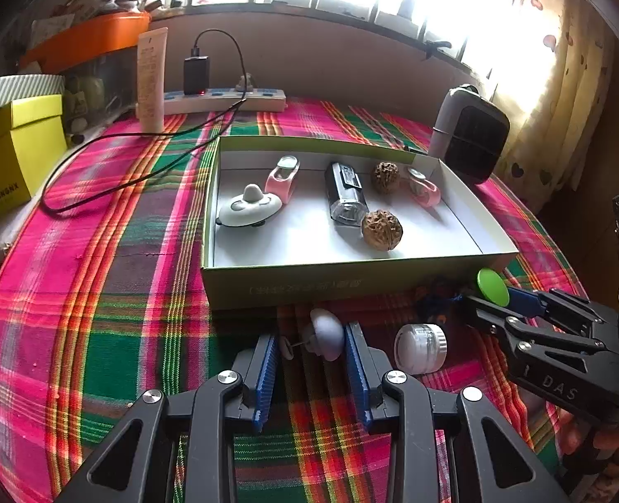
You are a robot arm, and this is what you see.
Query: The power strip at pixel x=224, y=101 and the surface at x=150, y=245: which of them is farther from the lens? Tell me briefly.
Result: The power strip at pixel x=224, y=101 is deeper.
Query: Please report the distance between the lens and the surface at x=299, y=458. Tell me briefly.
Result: Approximately 8.5 cm.
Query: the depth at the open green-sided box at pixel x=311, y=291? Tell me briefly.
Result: 13.0 cm from the camera.
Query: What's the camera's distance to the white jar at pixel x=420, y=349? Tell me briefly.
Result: Looks like 10.8 cm.
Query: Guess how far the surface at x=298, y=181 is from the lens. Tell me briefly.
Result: Around 22.1 cm.
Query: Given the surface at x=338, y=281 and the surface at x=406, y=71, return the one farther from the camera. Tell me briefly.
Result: the surface at x=406, y=71
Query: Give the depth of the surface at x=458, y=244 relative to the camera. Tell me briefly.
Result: 20.9 cm.
